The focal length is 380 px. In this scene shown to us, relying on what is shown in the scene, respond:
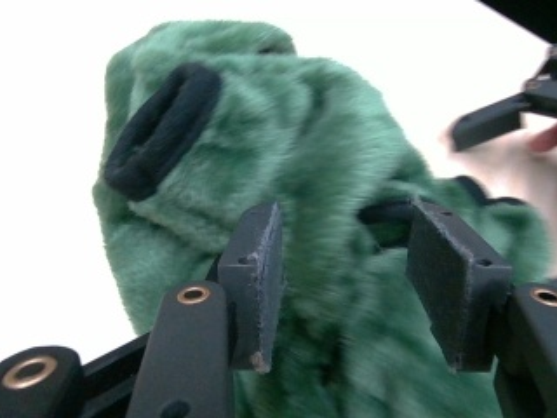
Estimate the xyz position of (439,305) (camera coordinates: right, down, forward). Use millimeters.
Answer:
(36, 22, 81)

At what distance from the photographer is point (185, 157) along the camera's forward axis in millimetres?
121

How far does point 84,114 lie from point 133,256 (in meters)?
0.093

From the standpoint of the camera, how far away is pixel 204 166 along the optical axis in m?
0.125

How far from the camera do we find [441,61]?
0.841ft

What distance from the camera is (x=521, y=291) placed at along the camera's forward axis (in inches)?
2.52

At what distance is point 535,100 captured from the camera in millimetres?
188

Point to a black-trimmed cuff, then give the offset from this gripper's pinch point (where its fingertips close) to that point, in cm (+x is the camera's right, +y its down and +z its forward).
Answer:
[161, 131], offset (-5.5, -3.1, 0.4)

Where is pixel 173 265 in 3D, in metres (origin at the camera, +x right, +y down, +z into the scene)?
(-0.034, 0.019, 0.128)

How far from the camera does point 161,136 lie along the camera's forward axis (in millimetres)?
115

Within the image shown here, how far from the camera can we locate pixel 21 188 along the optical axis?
0.168 meters

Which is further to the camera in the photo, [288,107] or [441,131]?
[441,131]

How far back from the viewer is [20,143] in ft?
0.580

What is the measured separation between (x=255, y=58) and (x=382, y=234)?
0.080 meters

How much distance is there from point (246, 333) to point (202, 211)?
60 millimetres

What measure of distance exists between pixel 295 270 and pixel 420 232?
0.156 ft

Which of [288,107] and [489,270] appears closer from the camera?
[489,270]

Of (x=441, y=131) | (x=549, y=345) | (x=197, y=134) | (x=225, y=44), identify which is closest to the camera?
(x=549, y=345)
